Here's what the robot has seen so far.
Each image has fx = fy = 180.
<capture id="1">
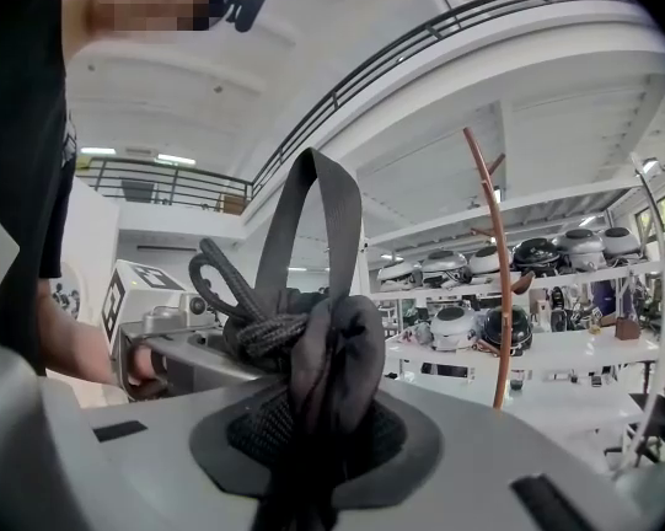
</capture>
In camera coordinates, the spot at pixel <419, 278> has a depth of 4.9 feet.
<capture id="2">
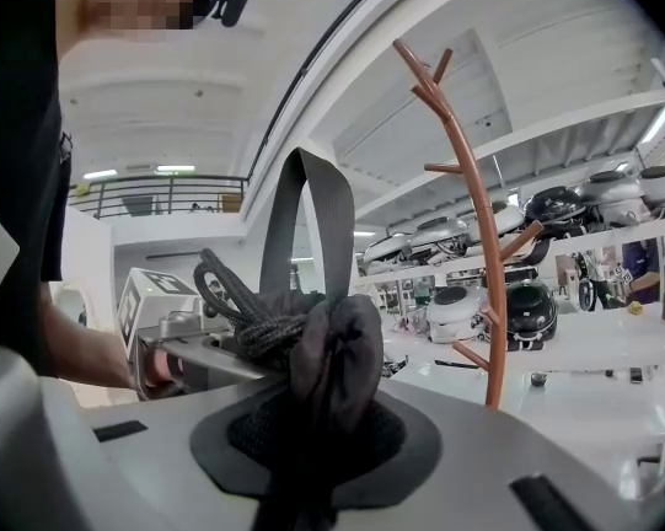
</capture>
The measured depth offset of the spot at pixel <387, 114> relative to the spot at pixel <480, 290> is 2.5 feet.
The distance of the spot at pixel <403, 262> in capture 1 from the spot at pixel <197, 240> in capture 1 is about 13.6 feet.
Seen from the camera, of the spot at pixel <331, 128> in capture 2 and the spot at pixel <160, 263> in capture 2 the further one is the spot at pixel <160, 263> in capture 2.
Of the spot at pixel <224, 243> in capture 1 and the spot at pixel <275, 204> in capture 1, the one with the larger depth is the spot at pixel <224, 243> in capture 1.
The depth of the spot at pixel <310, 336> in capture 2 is 0.3 feet.
